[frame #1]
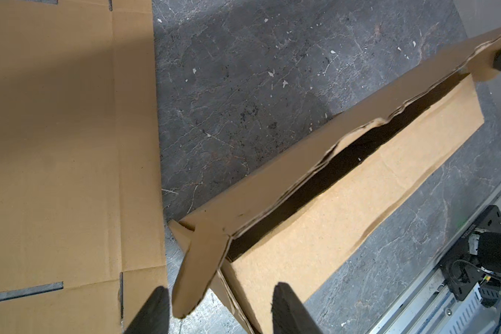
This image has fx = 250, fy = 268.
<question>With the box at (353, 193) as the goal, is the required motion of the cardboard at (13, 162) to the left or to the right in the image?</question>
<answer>Right.</answer>
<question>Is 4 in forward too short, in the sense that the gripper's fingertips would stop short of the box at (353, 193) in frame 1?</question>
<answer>Nope.</answer>
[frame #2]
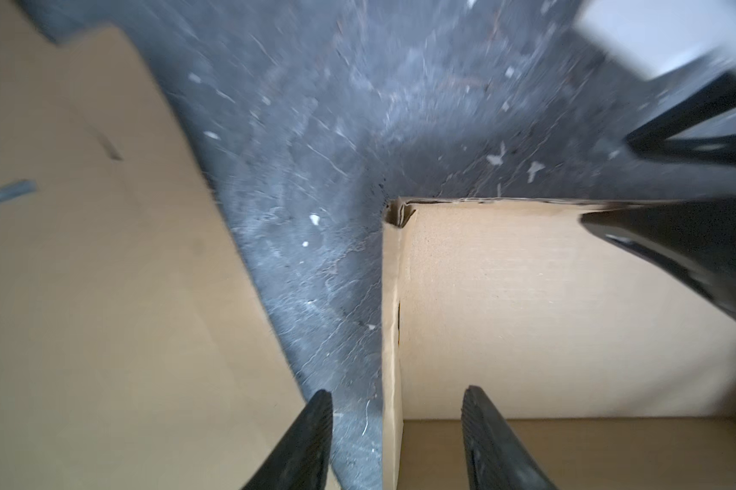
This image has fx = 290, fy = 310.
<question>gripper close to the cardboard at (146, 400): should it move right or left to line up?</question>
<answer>Left.</answer>
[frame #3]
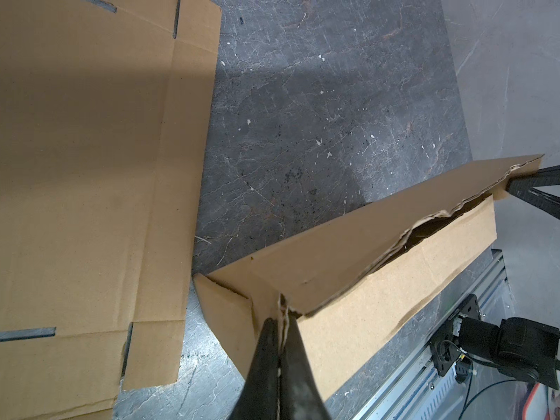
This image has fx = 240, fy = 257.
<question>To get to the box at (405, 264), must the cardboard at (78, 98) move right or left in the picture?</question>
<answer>Right.</answer>
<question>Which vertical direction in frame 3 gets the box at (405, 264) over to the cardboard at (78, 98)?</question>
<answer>Up.</answer>
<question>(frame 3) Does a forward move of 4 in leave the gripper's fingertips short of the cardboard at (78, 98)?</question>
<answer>Yep.</answer>
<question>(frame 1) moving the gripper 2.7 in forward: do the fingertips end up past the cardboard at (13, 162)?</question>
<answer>Nope.</answer>
